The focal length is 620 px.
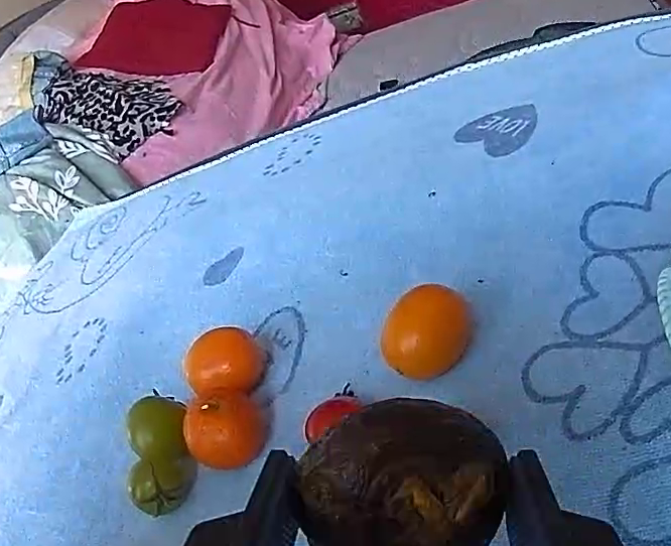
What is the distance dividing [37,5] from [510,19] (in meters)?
2.01

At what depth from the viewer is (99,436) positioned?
0.35 meters

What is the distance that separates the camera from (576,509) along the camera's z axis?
184 mm

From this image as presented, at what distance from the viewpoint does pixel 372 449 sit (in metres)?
0.11

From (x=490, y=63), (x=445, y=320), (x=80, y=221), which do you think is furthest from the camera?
(x=80, y=221)

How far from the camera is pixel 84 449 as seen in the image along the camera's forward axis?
34.4 cm

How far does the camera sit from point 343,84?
187.9 centimetres

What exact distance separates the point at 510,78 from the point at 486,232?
0.23 m

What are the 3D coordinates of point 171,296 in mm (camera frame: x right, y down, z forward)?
(-119, 16, 438)

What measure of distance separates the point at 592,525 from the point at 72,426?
0.36 metres

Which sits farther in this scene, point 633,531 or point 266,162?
point 266,162

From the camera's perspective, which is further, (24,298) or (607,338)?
(24,298)

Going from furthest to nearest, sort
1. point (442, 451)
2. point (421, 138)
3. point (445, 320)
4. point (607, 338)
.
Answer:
1. point (421, 138)
2. point (445, 320)
3. point (607, 338)
4. point (442, 451)

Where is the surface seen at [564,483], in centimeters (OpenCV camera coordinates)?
(7.8, 7.2, 19.4)

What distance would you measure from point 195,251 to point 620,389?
13.64 inches

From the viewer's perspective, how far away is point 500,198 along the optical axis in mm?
345

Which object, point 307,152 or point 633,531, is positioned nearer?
point 633,531

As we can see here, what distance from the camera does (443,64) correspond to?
1628 mm

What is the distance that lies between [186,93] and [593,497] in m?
1.51

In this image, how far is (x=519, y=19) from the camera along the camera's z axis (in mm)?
1714

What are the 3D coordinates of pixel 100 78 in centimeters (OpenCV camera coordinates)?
(-65.5, -54.0, 156.9)

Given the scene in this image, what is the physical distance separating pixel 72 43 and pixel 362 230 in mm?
1919

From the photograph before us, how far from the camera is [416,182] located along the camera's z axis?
404mm
